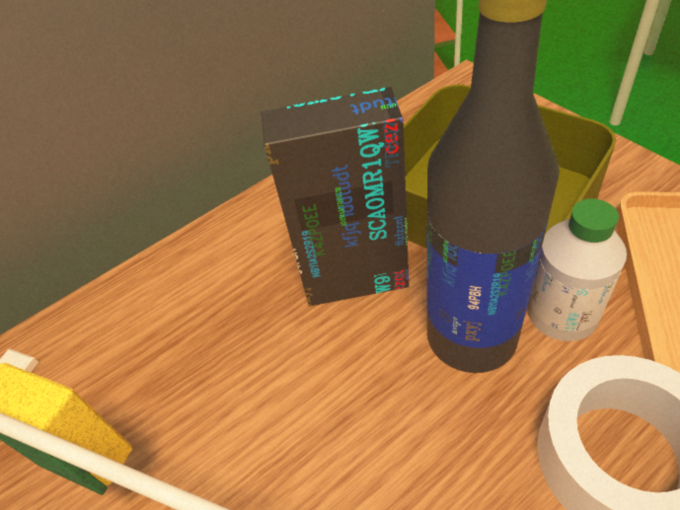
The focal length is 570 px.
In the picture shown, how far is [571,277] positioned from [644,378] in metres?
0.08

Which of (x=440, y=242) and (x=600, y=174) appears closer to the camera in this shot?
(x=440, y=242)

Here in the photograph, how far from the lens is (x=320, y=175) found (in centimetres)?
39.9

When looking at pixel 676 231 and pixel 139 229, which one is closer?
pixel 676 231

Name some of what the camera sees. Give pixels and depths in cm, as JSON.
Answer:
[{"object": "box", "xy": [342, 192], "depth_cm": 41.5}, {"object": "sponge", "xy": [51, 417], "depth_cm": 30.9}, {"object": "bottle", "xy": [576, 271], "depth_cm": 40.2}]

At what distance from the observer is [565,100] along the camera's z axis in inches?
66.14

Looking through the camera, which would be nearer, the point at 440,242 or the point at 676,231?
the point at 440,242

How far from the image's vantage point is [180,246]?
1.915ft

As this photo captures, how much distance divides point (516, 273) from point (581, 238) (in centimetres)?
6.9

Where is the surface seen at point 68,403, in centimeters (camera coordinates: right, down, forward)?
(-15.2, 8.4, 31.7)

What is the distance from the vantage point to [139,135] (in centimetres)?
58.9

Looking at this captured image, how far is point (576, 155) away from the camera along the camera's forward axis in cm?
56.8

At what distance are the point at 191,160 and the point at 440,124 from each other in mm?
283

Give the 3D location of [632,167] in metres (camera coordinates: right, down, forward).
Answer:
(0.300, -0.090, 0.582)

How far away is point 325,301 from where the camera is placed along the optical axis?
20.18 inches

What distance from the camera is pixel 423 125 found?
595 millimetres

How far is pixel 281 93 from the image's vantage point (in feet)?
2.21

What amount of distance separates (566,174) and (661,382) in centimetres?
26.2
